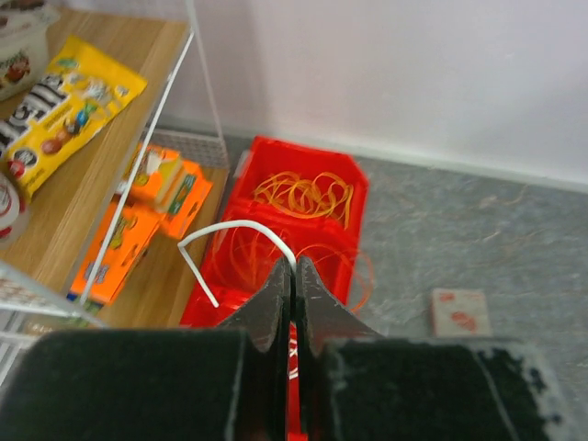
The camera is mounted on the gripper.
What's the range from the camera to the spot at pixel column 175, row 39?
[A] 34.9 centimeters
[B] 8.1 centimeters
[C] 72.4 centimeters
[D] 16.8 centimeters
[A]
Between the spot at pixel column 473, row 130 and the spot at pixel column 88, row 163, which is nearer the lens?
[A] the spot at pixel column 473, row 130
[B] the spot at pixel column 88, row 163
[B]
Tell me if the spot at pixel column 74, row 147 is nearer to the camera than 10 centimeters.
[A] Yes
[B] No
[B]
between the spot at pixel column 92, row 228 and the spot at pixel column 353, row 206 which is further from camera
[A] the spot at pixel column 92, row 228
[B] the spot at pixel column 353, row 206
[B]
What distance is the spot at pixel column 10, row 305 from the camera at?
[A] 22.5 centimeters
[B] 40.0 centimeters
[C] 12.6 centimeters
[A]
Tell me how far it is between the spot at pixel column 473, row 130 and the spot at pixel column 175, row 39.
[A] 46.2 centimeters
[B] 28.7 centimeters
[A]
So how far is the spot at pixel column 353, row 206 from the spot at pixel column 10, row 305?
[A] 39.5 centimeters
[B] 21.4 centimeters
[A]
